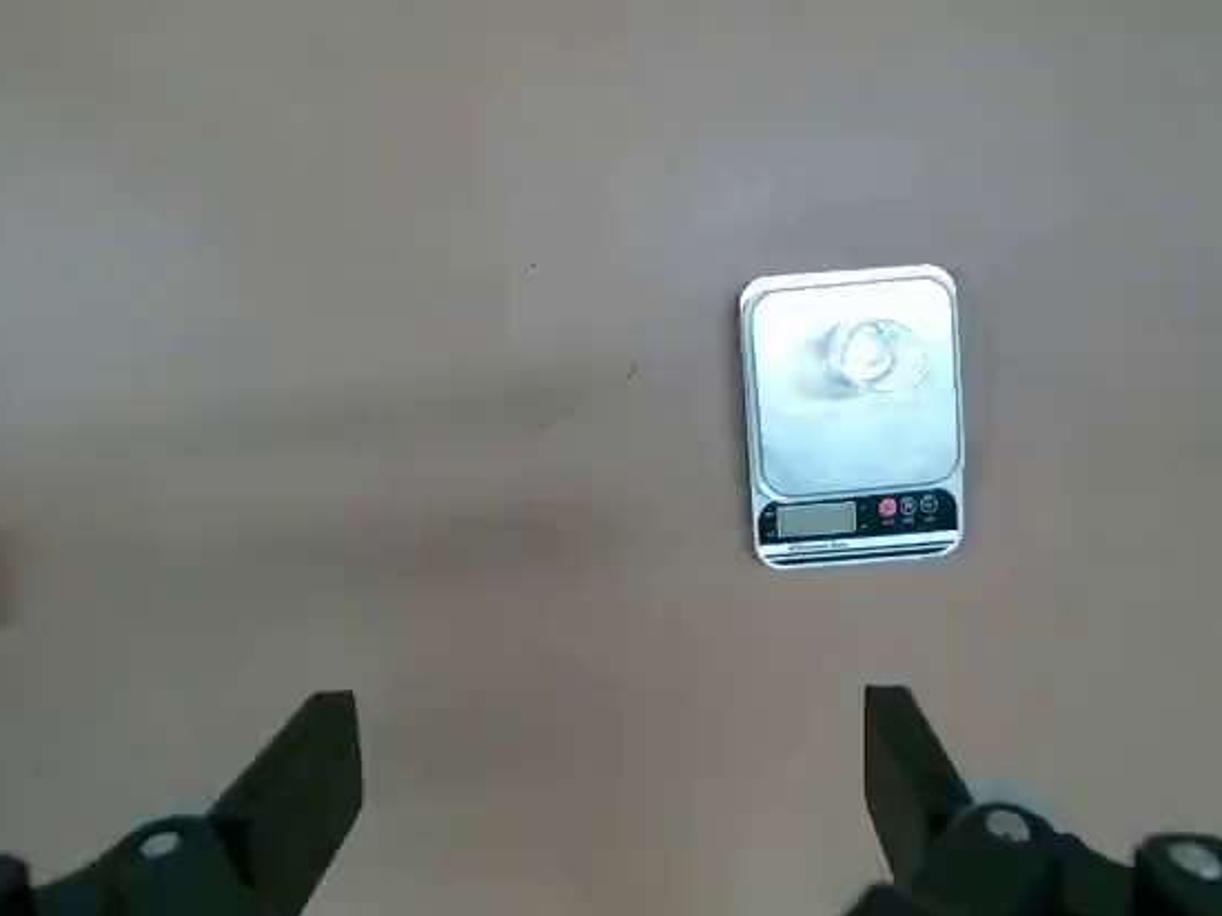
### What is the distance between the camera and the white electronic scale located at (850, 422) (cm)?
57.8

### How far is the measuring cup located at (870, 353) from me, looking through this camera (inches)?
22.4

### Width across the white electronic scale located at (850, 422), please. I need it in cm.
14.7

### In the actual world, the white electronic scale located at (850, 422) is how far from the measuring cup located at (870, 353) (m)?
0.048

